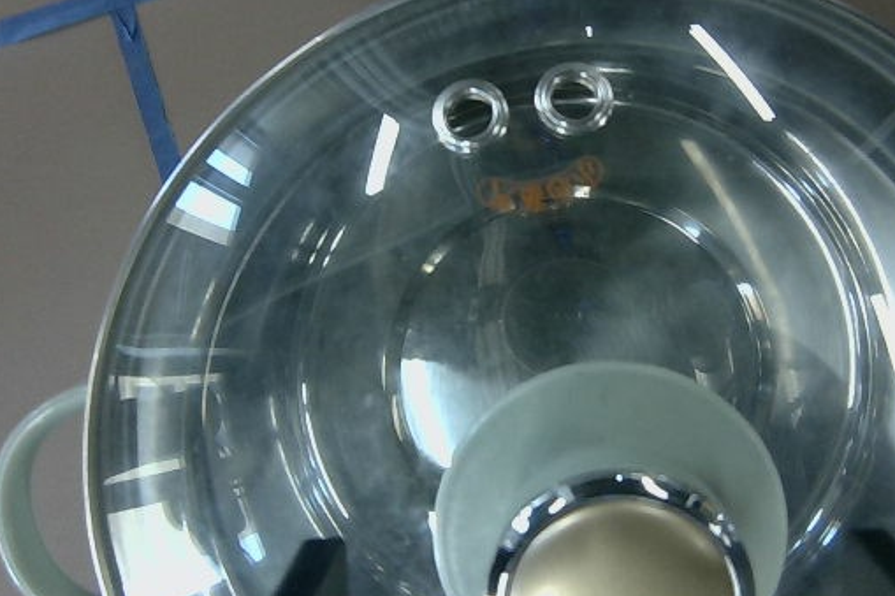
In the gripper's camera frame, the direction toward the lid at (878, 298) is up.
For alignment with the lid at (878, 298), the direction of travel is right.
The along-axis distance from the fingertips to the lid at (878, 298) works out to 7.3 centimetres.
